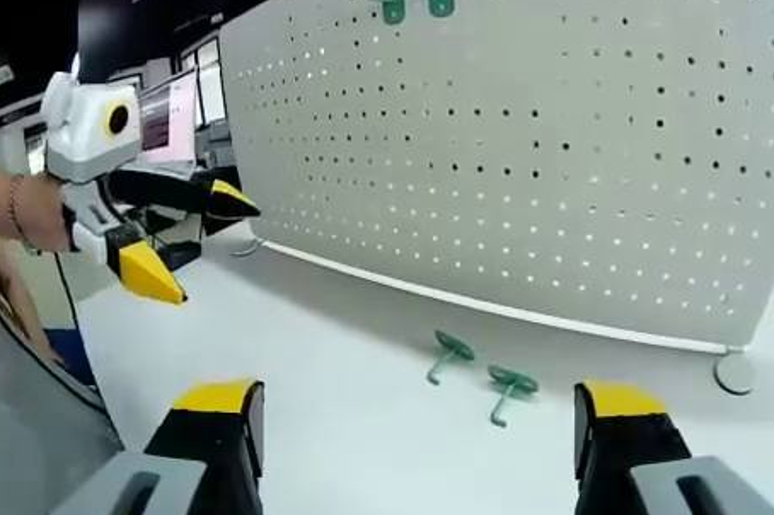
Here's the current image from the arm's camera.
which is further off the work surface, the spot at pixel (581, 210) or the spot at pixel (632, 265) The spot at pixel (581, 210)
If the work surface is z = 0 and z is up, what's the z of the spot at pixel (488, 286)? 3.0 centimeters
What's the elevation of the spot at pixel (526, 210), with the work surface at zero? 12.0 centimeters
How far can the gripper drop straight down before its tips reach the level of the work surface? 13.6 centimeters
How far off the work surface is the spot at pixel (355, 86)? 23.9 centimeters
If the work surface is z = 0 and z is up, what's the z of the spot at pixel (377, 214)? 9.4 centimeters
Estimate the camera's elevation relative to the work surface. 23.4 centimeters
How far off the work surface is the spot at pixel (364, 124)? 19.6 centimeters
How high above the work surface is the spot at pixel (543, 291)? 3.8 centimeters
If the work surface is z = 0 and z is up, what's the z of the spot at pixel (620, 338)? 0.0 centimeters
